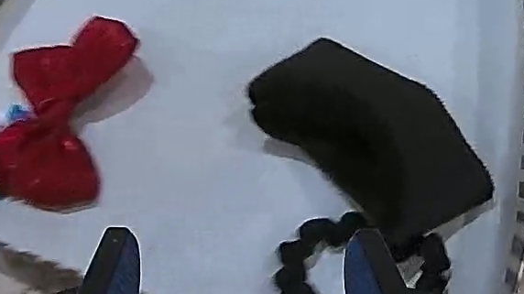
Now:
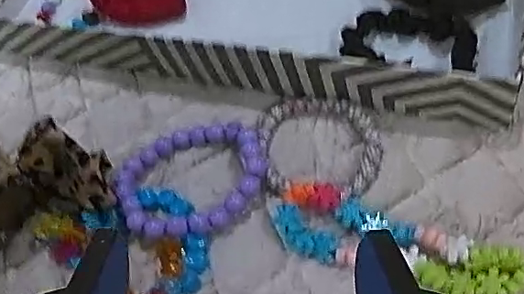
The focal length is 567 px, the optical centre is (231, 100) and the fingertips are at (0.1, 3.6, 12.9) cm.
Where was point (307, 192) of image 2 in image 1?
out of view
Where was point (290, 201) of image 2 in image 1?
out of view
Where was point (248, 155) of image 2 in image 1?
out of view
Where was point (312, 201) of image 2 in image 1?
out of view
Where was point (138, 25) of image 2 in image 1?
[46, 207]
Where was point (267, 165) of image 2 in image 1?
out of view
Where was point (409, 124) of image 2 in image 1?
out of view
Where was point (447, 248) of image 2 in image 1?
out of view
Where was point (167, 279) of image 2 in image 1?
out of view
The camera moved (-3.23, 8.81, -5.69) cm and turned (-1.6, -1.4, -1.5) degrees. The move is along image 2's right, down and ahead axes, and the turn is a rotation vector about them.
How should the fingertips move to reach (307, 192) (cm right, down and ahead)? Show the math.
Same point in image 1: out of view, so can't triangulate
Depth ≈ 22.2 cm
Right of the camera = (x − centre x) × depth / focal length = (307 − 231) × 22.2 / 567 = 3.0 cm
Down from the camera = (y − centre y) × depth / focal length = (192 − 100) × 22.2 / 567 = 3.6 cm
Offset = (right, down, depth) − fingertips = (3.0, 3.6, 22.2) − (0.1, 3.6, 12.9) = (2.9, 0.0, 9.3) cm
Between the fingers? no
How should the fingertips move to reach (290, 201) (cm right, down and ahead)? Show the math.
Same point in image 1: out of view, so can't triangulate
Depth ≈ 22.2 cm
Right of the camera = (x − centre x) × depth / focal length = (290 − 231) × 22.2 / 567 = 2.3 cm
Down from the camera = (y − centre y) × depth / focal length = (201 − 100) × 22.2 / 567 = 4.0 cm
Offset = (right, down, depth) − fingertips = (2.3, 4.0, 22.2) − (0.1, 3.6, 12.9) = (2.2, 0.4, 9.3) cm
Between the fingers? no
